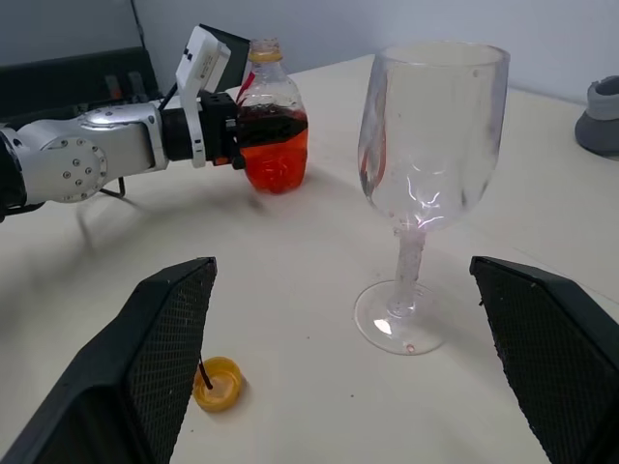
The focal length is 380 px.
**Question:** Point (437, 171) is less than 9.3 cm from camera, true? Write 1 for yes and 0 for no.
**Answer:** 0

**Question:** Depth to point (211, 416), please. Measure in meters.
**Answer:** About 0.220 m.

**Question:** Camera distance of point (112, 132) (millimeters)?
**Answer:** 325 mm or so.

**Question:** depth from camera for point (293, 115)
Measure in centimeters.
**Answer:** Close to 36.6 cm.

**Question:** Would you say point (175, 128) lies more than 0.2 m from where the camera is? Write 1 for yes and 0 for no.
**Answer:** 1

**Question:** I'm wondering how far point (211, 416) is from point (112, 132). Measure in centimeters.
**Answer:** Around 24.9 cm, point to point.

